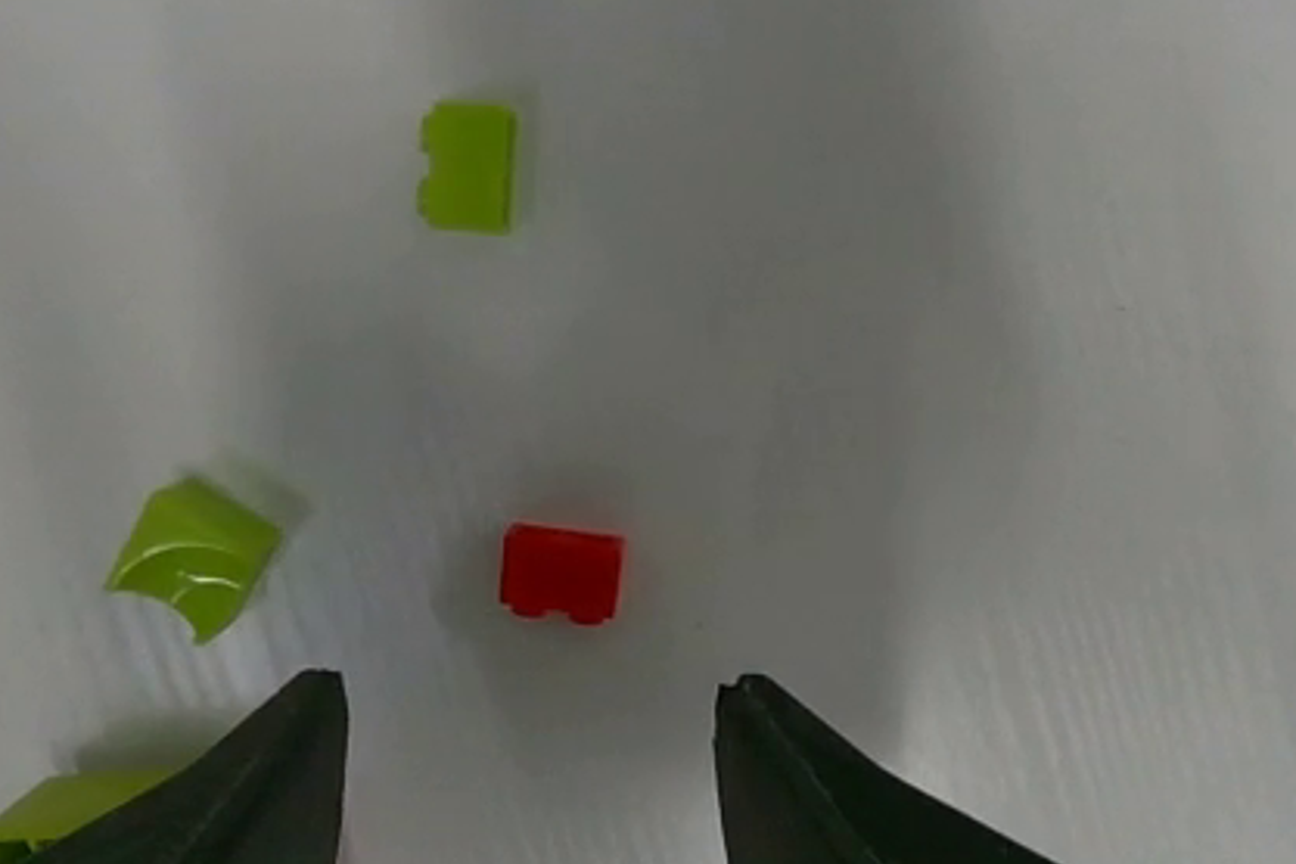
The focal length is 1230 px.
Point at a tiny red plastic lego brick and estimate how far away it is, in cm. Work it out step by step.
Position in the image: (567, 573)
Opposite edges: (501, 567), (621, 582)
Size in pixels = √((621 - 501)² + (582 - 567)²) = 121 px
Physical size ≈ 1.6 cm
Distance from the camera = focal length × physical size / size in pixels = 1230 × 1.6 / 121 = 16.3 cm
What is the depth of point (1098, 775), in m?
0.167
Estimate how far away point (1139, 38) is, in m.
0.148
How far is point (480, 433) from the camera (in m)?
0.167
